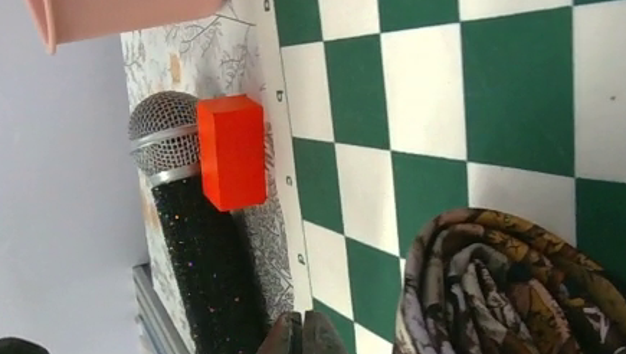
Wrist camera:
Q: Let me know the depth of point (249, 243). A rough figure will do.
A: About 0.35 m.
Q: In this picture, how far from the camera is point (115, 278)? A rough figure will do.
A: Somewhere near 0.73 m.
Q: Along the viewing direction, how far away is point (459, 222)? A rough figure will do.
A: It's roughly 0.16 m from the lens.
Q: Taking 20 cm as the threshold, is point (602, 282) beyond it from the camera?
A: nope
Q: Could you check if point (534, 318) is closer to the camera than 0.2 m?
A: yep
